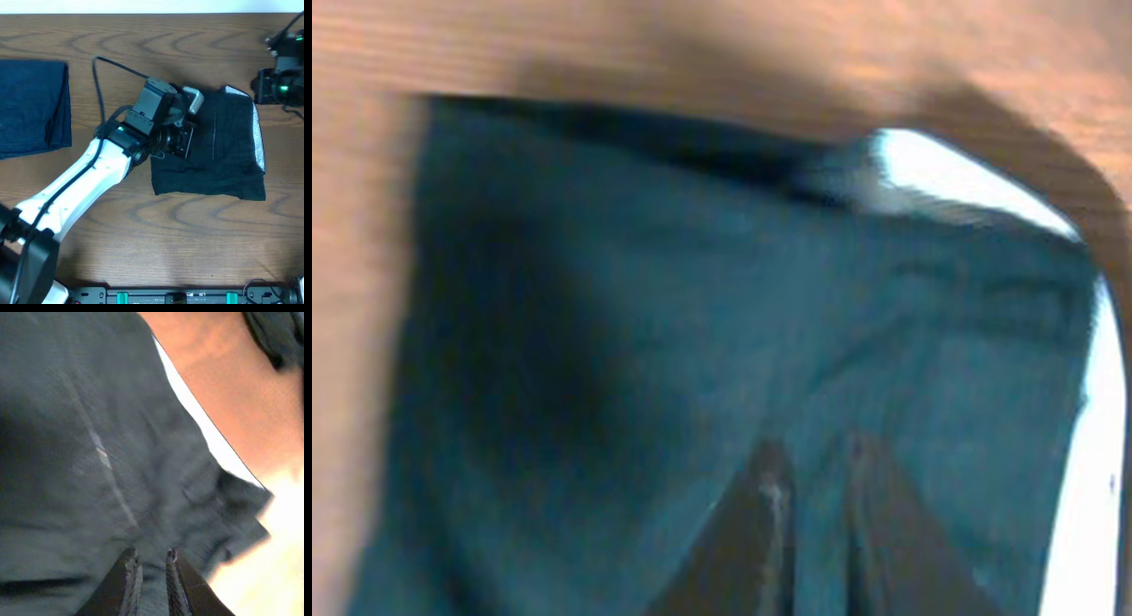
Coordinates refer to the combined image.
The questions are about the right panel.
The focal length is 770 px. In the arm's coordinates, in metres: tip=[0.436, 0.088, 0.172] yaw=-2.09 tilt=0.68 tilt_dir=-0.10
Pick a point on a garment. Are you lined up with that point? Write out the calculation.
Garment: pixel (657, 310)
Going straight down, the gripper lands at: (973, 410)
Offset right in the picture ~ -0.118 m
Offset up in the picture ~ 0.033 m
Picture right, in the arm's axes = (cos(yaw), sin(yaw)) = (cos(-2.09), sin(-2.09)) = (-0.496, -0.868)
Picture up, in the arm's axes = (-sin(yaw), cos(yaw)) = (0.868, -0.496)
Move = offset right * picture right + offset up * picture up = -0.118 * (-0.496, -0.868) + 0.033 * (0.868, -0.496) = (0.087, 0.086) m
Goal = tip + move = (0.436, 0.088) + (0.087, 0.086) = (0.523, 0.174) m
Length of the move = sqrt(0.087**2 + 0.086**2) = 0.122 m
Lined up (within 0.02 m)? 0.122 >= 0.02, so no
